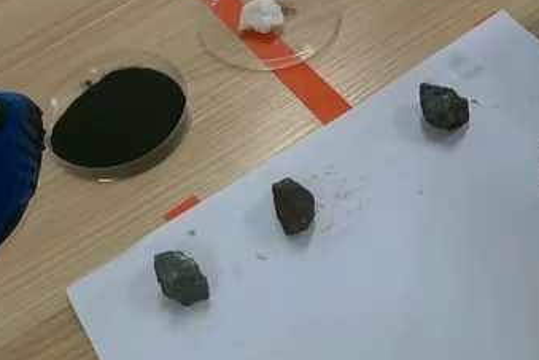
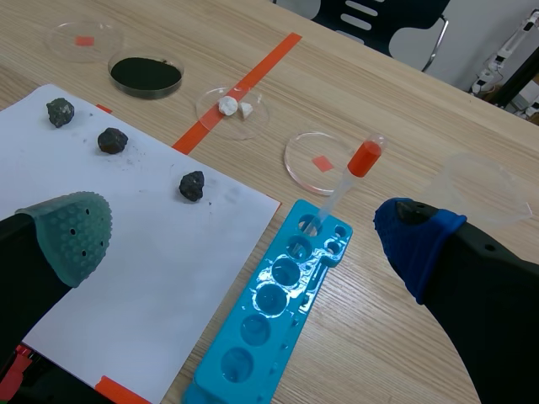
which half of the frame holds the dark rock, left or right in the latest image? left
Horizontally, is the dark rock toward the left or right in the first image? left
